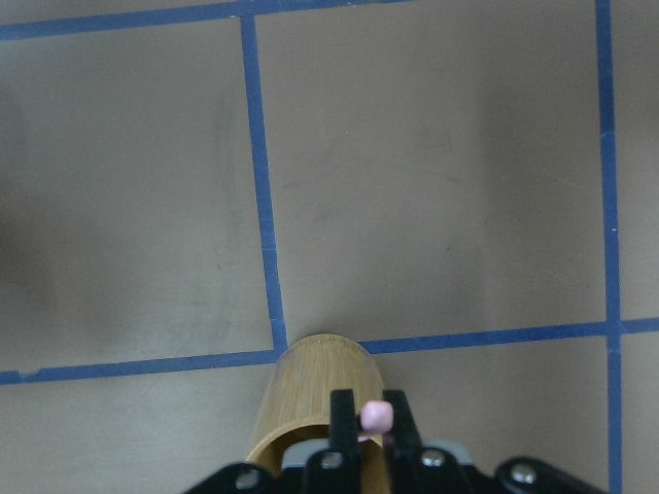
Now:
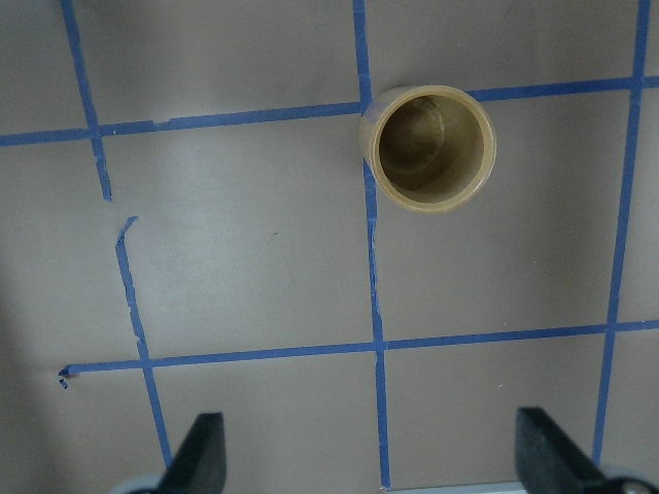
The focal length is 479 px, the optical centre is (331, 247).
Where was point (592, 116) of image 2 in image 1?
[562, 367]
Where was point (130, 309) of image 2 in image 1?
out of view
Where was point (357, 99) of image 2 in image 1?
[270, 347]
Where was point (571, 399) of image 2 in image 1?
out of view
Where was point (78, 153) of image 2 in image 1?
out of view
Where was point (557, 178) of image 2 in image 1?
[525, 439]
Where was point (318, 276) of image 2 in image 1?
out of view
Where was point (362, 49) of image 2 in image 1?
[274, 291]
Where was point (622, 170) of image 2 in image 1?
[606, 429]
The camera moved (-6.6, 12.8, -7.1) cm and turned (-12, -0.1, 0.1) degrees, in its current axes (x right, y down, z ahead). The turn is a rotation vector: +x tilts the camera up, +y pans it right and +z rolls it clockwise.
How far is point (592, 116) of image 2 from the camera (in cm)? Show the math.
In image 1: (562, 367)
Lens distortion: small
With the camera's turn undone = (562, 367) rotated by (12, 0.1, -0.1) degrees = (556, 264)
Disparity in y = 264 - 116 = 148 px
Pixels from centre = 264 - 247 = 17 px
Depth = (focal length * move down - pixels from centre * move ahead) / disparity = (479 * 12.8 - 17 * (-7.1)) / 148 = (6131.2 - (-120.7)) / 148 = 6251.9 / 148 = 42.2 cm
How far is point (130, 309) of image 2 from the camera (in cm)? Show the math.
In image 1: out of view, so can't triangulate
Estimated depth: about 48.5 cm
